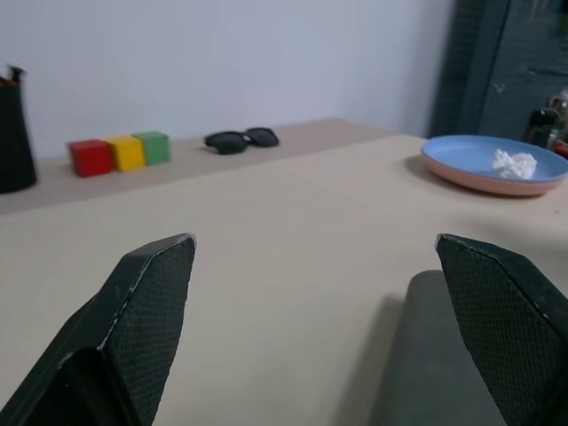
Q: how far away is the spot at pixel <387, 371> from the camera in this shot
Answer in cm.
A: 16.4 cm
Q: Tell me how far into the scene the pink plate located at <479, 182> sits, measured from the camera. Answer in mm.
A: 451 mm
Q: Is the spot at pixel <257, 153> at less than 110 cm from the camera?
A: yes
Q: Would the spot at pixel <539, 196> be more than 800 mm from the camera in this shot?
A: no
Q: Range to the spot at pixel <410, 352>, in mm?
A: 168 mm
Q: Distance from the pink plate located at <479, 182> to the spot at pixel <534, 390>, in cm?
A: 44.7 cm
